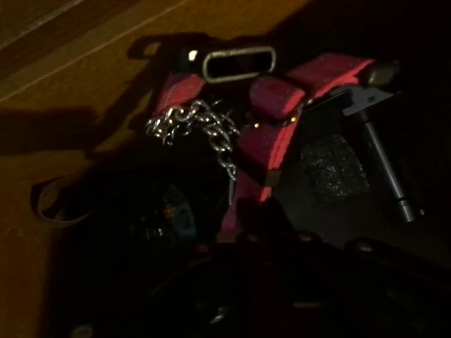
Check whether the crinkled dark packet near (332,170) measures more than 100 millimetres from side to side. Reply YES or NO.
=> NO
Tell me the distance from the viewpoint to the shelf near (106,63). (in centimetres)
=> 18.5 centimetres.
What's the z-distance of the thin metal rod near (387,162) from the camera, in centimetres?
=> About 40.7 centimetres.
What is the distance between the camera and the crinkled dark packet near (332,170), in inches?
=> That's 17.3 inches.
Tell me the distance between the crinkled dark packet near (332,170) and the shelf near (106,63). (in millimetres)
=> ~337 millimetres
